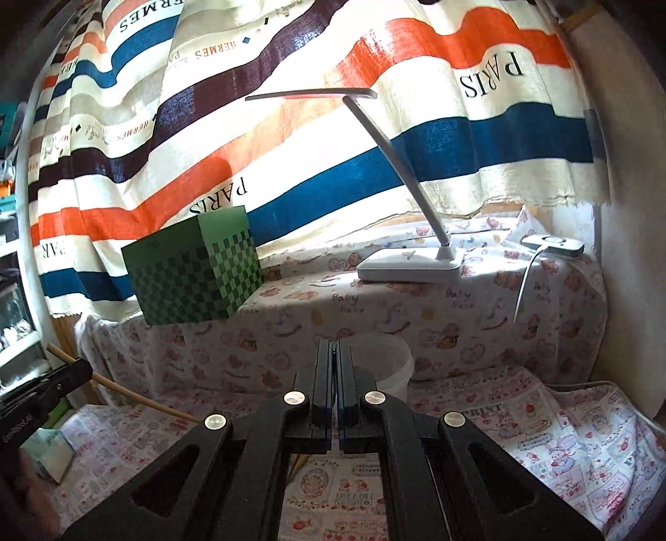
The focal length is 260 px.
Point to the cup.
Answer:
[396, 371]

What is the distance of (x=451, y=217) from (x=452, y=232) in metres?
0.125

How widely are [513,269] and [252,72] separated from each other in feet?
1.668

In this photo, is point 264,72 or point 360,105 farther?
point 264,72

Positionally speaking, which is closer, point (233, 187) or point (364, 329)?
point (364, 329)

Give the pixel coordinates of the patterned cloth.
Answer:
(562, 441)

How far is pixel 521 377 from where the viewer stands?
248 millimetres

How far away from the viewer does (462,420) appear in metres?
0.064

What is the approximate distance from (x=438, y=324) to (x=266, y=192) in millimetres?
329

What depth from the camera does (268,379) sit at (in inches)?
13.74

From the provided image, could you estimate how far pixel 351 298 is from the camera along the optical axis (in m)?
0.293

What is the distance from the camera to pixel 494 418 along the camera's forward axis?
0.718ft

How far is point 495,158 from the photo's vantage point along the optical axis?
255 millimetres

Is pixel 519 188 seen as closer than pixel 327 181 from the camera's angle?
Yes

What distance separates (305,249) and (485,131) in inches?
12.65

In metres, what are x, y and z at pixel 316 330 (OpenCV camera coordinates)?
(-0.021, 0.061, 0.310)

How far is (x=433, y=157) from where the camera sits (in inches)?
9.18

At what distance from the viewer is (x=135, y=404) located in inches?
15.42

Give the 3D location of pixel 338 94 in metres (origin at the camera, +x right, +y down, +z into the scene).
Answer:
(0.007, -0.236, 0.262)
